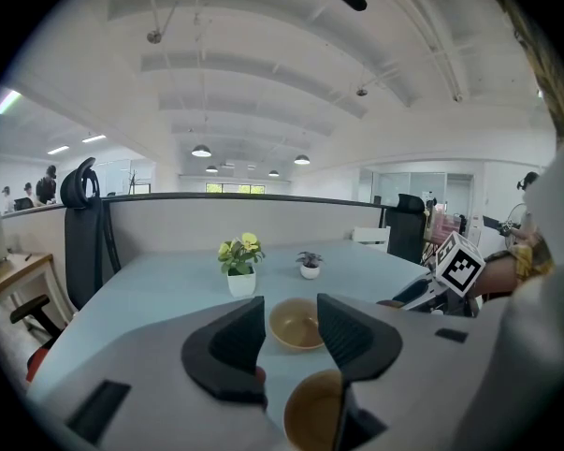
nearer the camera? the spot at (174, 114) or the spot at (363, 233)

The spot at (363, 233).

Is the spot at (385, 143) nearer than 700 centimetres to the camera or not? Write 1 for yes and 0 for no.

1

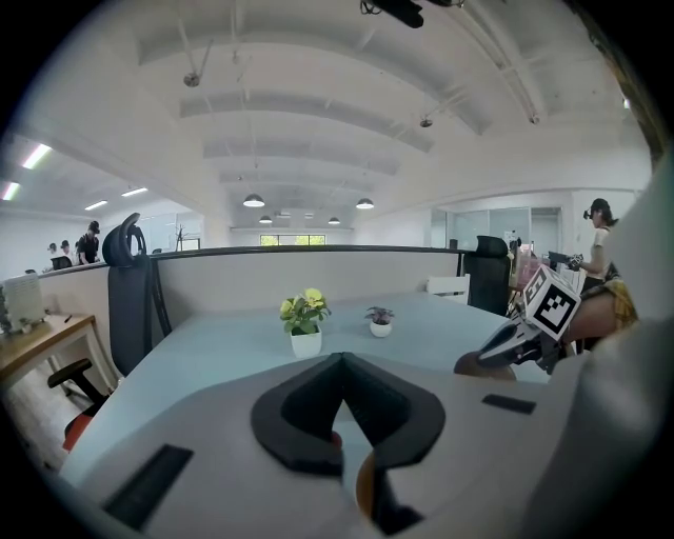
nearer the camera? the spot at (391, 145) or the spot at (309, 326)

The spot at (309, 326).

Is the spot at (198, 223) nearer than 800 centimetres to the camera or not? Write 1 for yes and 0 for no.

1

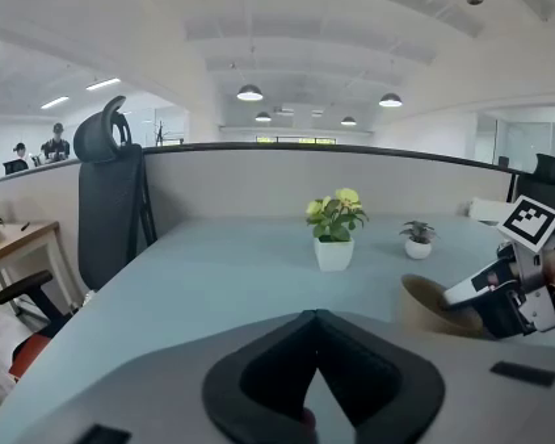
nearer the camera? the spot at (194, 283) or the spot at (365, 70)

The spot at (194, 283).

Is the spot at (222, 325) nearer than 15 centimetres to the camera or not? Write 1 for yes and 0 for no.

0

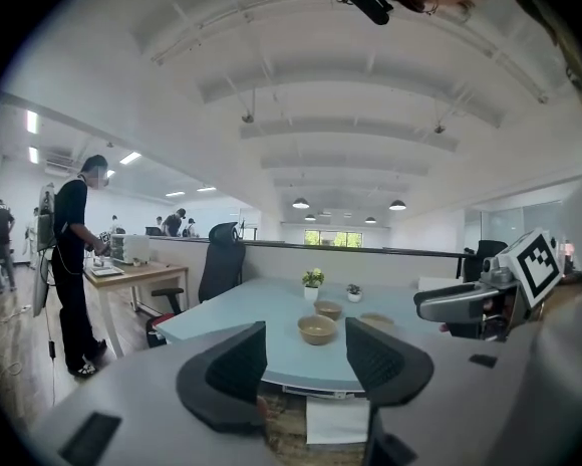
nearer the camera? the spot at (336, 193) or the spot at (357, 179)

The spot at (357, 179).

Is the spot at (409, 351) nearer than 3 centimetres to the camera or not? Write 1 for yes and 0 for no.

0

